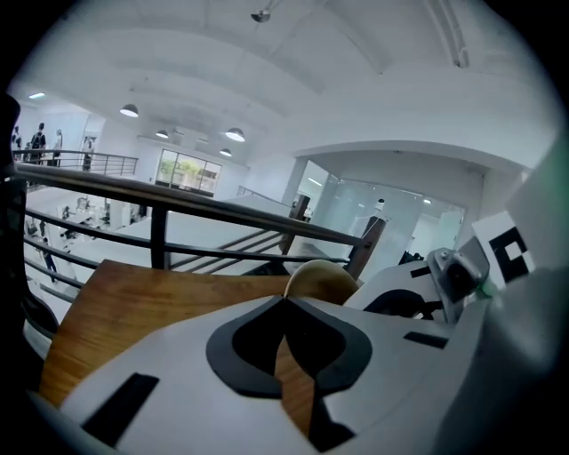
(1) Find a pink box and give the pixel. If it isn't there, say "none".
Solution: none
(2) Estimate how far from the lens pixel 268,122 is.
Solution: 3.73 metres
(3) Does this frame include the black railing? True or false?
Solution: true
